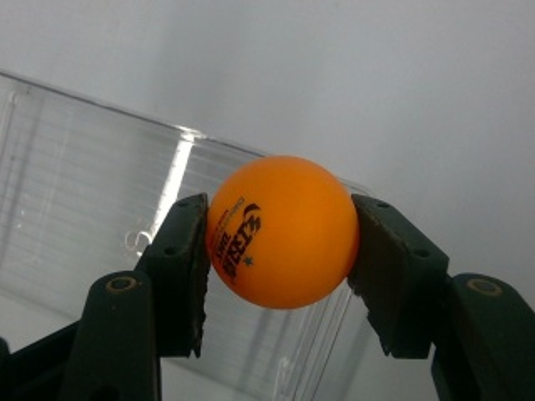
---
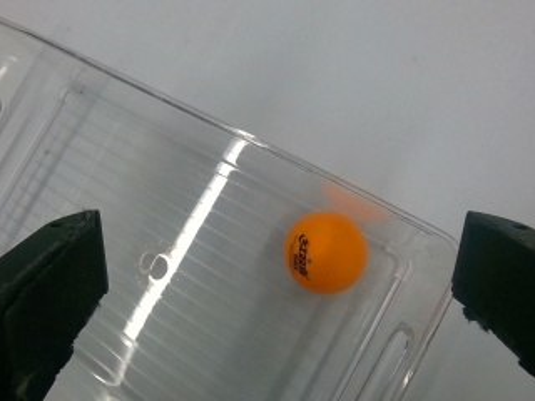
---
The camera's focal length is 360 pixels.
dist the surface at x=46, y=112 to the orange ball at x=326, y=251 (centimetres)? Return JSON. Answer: {"value_cm": 23.1}
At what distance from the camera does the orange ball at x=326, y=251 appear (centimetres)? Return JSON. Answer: {"value_cm": 16.5}
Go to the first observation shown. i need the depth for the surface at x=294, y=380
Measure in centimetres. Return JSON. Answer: {"value_cm": 24.7}
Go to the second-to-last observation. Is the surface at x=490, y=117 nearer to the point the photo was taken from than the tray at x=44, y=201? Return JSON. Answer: {"value": true}
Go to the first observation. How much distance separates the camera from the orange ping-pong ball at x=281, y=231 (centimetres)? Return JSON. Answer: {"value_cm": 7.4}
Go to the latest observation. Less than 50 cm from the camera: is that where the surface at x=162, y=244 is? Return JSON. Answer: {"value": true}
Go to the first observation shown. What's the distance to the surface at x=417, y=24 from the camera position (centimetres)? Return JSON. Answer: {"value_cm": 22.2}
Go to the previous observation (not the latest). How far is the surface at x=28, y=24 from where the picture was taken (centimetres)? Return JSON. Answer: {"value_cm": 25.6}
